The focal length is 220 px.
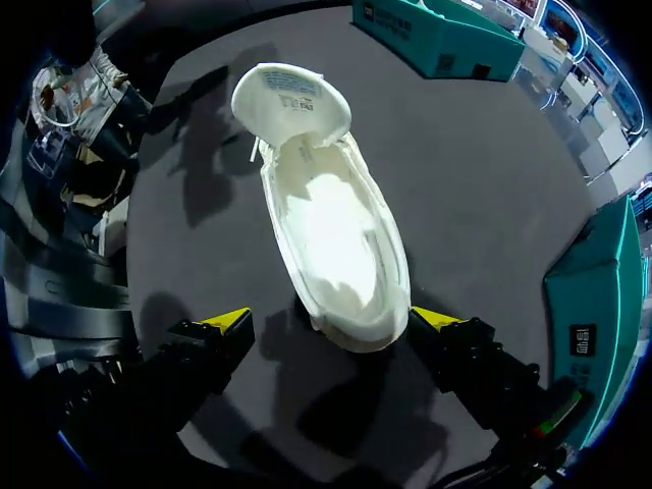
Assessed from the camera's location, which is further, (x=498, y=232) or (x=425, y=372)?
(x=498, y=232)

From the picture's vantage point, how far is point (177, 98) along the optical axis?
1.160 feet

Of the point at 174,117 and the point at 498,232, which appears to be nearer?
the point at 498,232

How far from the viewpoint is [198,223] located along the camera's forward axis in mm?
249

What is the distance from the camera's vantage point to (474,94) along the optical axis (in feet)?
0.948

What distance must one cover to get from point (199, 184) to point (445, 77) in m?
0.486

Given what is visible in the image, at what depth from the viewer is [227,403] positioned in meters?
0.184

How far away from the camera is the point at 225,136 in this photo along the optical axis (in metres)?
0.288

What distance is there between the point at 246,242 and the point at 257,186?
0.072m

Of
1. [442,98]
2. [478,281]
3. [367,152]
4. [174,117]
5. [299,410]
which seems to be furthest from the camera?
[174,117]

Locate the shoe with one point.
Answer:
(331, 225)

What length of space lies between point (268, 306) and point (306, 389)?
0.103 metres

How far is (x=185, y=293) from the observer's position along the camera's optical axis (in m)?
0.225

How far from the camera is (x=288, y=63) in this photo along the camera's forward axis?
339 mm

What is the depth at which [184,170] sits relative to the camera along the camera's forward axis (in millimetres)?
278

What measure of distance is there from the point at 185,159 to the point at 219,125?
0.080m

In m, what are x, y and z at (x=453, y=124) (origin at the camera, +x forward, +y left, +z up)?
(0.267, -0.192, 0.171)

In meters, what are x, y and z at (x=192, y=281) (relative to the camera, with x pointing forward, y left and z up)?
(0.229, 0.176, -0.060)
